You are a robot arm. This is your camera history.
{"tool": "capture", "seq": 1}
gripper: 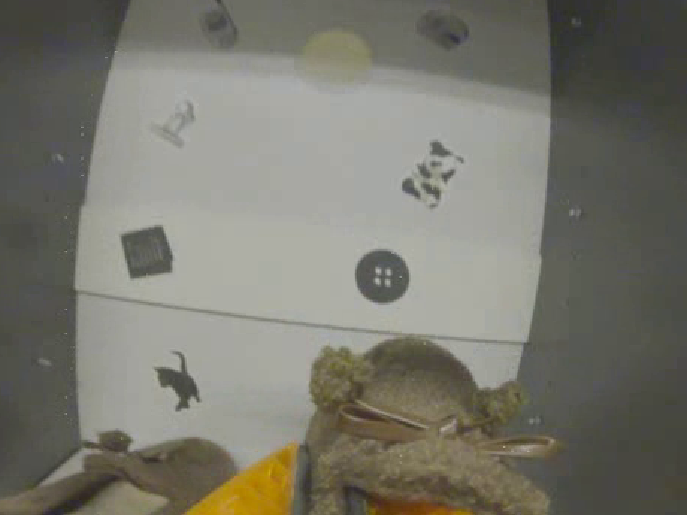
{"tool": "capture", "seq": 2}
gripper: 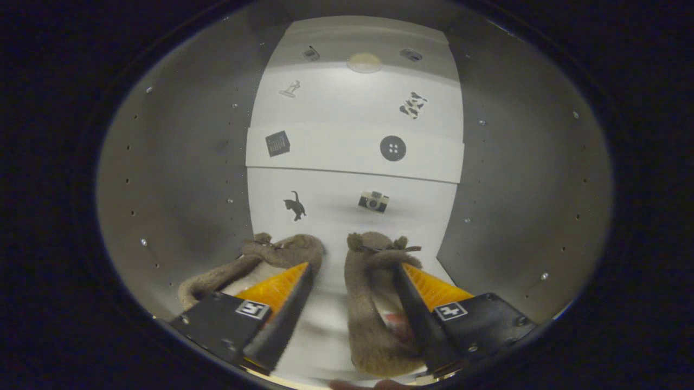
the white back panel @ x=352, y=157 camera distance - 24.8 cm
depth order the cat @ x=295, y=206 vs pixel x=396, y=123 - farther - the cat @ x=295, y=206
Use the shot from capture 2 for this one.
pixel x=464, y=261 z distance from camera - 20.6 cm
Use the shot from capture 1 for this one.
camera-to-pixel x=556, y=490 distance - 24.9 cm
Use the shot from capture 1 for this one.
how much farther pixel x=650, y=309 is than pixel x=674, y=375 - 2.9 cm
